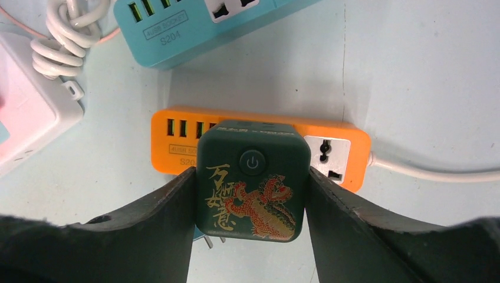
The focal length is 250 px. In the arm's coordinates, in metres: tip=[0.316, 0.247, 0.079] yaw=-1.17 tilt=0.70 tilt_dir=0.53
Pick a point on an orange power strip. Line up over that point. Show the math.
Orange power strip: at (181, 123)
Where the gripper would land: (251, 171)
Error right in the picture ≈ -0.055 m
Error up in the picture ≈ 0.023 m
Picture right, in the arm's axes = (cos(yaw), sin(yaw)) = (cos(-1.17), sin(-1.17)) = (0.390, -0.921)
Picture up, in the arm's axes = (-sin(yaw), cos(yaw)) = (0.921, 0.390)
Move = error right × picture right + error up × picture up = -0.055 × (0.390, -0.921) + 0.023 × (0.921, 0.390) = (0.000, 0.060) m
Target = tip + move = (0.316, 0.247) + (0.000, 0.060) = (0.316, 0.307) m
Distance to move = √(0.000² + 0.060²) = 0.060 m
Lined up already (within 0.02 m)? 0.060 ≥ 0.02, so no
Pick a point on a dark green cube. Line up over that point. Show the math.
Dark green cube: at (254, 153)
Where the gripper would land: (251, 171)
Error right in the picture ≈ 0.004 m
Error up in the picture ≈ 0.017 m
Picture right, in the arm's axes = (cos(yaw), sin(yaw)) = (cos(-1.17), sin(-1.17)) = (0.390, -0.921)
Picture up, in the arm's axes = (-sin(yaw), cos(yaw)) = (0.921, 0.390)
Move = error right × picture right + error up × picture up = 0.004 × (0.390, -0.921) + 0.017 × (0.921, 0.390) = (0.017, 0.003) m
Target = tip + move = (0.316, 0.247) + (0.017, 0.003) = (0.333, 0.250) m
Distance to move = √(0.017² + 0.003²) = 0.017 m
Lined up already (within 0.02 m)? 0.017 < 0.02, so yes
